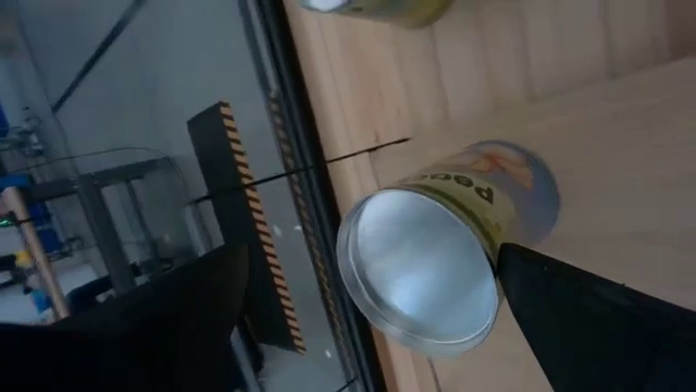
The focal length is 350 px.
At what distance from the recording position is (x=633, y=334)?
0.208ft

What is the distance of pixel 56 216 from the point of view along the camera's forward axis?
2.833m

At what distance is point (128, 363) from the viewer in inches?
2.17

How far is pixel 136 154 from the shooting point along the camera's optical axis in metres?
2.737

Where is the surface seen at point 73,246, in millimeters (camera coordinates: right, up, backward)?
(-2261, -383, -2842)

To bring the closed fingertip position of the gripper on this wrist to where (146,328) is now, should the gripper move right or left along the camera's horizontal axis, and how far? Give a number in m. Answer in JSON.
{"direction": "left", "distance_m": 0.044}

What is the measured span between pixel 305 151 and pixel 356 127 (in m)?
0.056

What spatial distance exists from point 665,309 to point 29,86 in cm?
560.3

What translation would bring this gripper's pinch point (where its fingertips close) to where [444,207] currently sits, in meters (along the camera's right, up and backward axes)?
(0.019, 0.017, 0.000)

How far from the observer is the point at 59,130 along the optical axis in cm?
373.6

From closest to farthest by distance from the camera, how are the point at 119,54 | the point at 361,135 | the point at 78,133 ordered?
the point at 361,135
the point at 119,54
the point at 78,133

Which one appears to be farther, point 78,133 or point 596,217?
point 78,133

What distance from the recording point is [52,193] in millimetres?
2376

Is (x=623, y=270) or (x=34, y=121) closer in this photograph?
(x=623, y=270)

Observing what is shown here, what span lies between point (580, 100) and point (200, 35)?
2.016 m

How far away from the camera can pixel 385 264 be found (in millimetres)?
131

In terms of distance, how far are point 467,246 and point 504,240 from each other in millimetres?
18

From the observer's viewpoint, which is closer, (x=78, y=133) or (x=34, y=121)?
(x=78, y=133)

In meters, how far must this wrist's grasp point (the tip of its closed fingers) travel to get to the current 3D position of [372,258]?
0.025

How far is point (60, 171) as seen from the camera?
10.606 ft

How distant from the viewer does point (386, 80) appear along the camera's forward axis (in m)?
0.260

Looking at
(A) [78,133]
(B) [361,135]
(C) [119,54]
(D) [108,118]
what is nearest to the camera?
(B) [361,135]

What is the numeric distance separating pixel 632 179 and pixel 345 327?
0.891 ft

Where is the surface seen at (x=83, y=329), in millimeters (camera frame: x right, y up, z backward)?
(-42, -20, -54)

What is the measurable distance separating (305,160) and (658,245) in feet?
0.822

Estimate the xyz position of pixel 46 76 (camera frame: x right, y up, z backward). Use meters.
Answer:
(-3.121, 1.259, -3.574)

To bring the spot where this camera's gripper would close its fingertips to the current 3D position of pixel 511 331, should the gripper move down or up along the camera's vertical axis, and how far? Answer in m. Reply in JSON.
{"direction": "down", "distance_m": 0.062}
